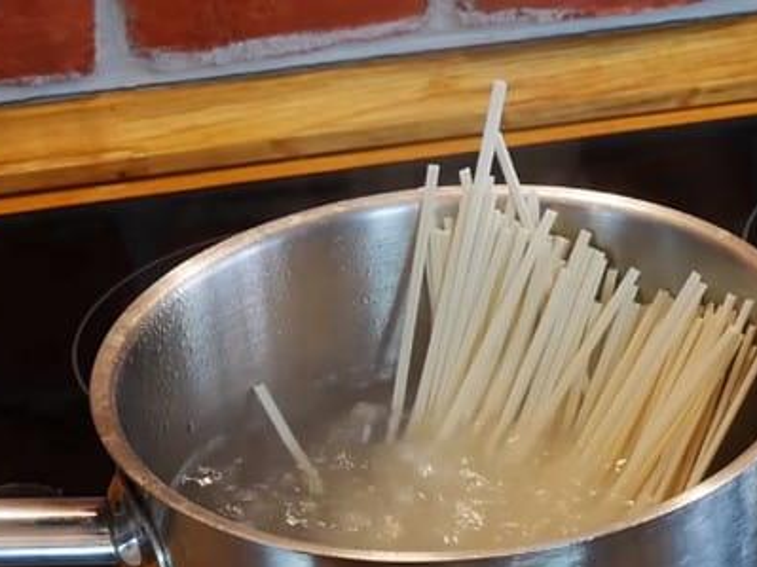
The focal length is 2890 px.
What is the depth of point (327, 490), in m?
0.749
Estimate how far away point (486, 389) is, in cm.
75.3
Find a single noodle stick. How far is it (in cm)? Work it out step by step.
Location: (412, 302)
Endpoints: (391, 440), (433, 164)
Size in pixels = √((433 − 391)² + (440 − 164)²) = 279 px
Physical size ≈ 7.4 cm
Depth = focal length × physical size ÷ size in pixels = 2890 × 7.4 ÷ 279 = 76.7 cm
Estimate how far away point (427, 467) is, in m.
0.744
